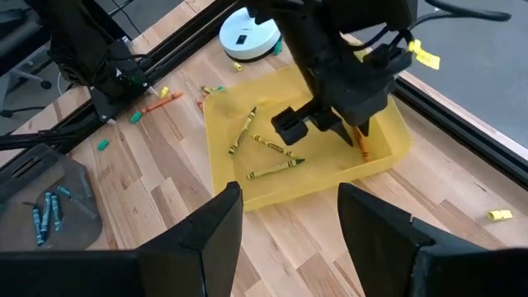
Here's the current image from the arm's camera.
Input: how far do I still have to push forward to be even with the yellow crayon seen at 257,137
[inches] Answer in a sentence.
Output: In the pointing direction, the distance still to close between the jaws and the yellow crayon seen at 257,137 is 12.7 inches.
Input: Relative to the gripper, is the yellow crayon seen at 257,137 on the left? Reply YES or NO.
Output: YES
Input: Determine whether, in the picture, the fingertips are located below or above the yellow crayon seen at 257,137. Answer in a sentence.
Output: The fingertips appear below the yellow crayon seen at 257,137 in the picture.
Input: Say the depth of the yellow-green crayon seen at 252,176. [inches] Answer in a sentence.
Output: The distance between the lens and the yellow-green crayon seen at 252,176 is 16.3 inches.
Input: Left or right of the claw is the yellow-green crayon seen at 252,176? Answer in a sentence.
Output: The side of the gripper that the yellow-green crayon seen at 252,176 is on is the left.
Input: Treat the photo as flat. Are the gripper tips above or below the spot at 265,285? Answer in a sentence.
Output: The gripper tips appear above the spot at 265,285 in the photo.
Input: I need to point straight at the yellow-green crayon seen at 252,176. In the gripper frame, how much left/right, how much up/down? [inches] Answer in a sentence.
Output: To line the gripper up with the yellow-green crayon seen at 252,176 in its own frame, it should move 1.5 inches to the left and 5.1 inches down.
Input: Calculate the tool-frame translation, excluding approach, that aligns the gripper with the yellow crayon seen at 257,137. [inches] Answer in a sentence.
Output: The sideways and vertical offset from the gripper's axis to the yellow crayon seen at 257,137 is 1.2 inches to the left and 3.3 inches down.
